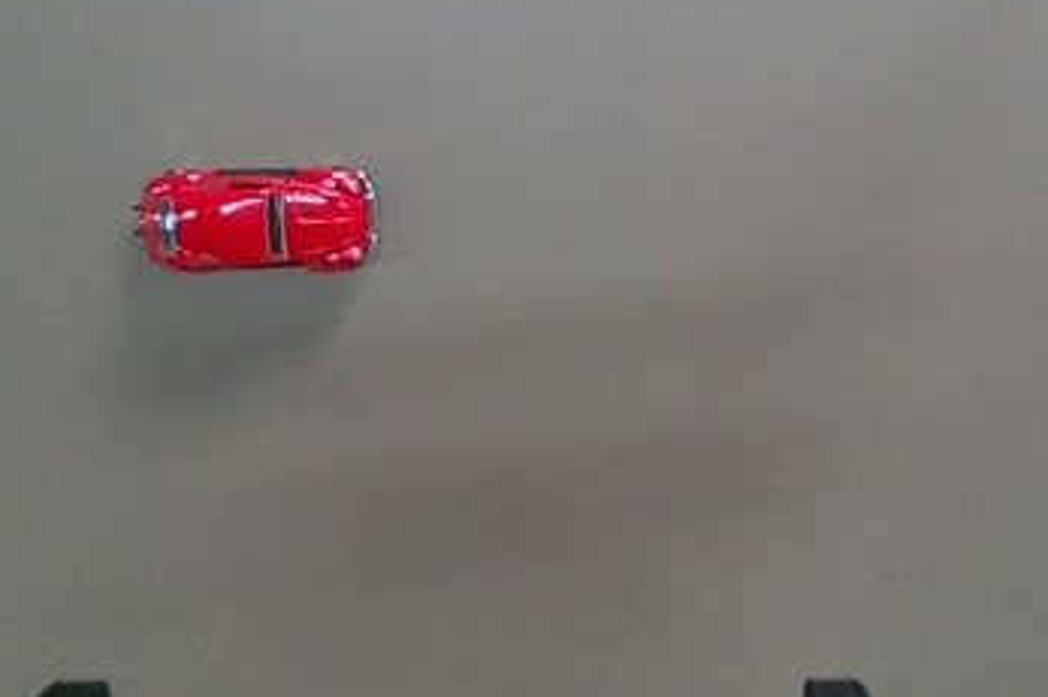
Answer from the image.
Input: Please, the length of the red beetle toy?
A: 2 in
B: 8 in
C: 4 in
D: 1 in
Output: C
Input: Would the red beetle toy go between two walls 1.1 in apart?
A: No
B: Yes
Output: A
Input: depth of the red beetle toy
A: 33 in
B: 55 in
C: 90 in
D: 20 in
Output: D
